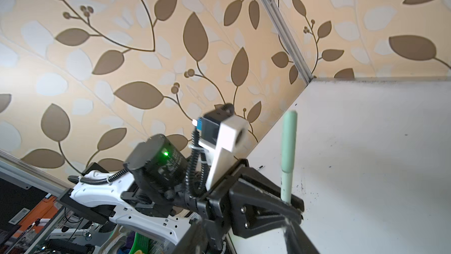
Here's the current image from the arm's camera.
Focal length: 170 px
Centering the claw on the pale green pen near column 289, row 133 means moving it 4.3 cm to the right and 2.0 cm up.
The range from the camera to the pale green pen near column 289, row 133 is 15.3 cm.
